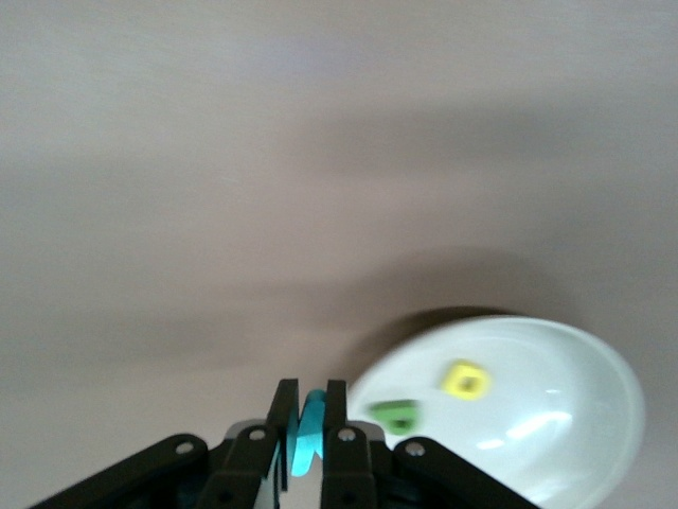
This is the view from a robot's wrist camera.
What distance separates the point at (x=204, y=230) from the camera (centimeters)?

Roughly 23.1 centimeters

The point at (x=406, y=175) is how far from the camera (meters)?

Roughly 0.225 meters

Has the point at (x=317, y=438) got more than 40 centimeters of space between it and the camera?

Nope

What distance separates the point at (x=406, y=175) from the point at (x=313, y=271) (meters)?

Roughly 0.077 meters

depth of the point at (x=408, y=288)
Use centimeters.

Roughly 24.9 centimeters

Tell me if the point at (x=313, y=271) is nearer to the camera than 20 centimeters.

Nope

